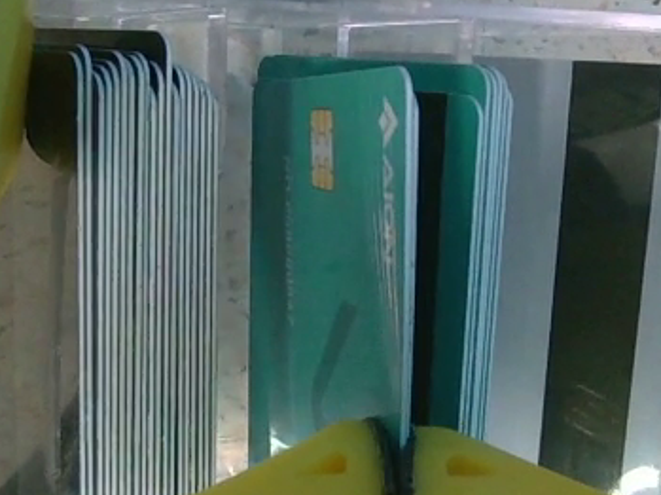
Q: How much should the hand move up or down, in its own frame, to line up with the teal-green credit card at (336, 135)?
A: That's 3.7 centimetres up, gripper frame.
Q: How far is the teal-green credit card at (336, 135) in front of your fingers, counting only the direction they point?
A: The teal-green credit card at (336, 135) is 1.9 centimetres ahead.
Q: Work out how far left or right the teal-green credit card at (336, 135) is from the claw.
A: It's 0.8 centimetres left.
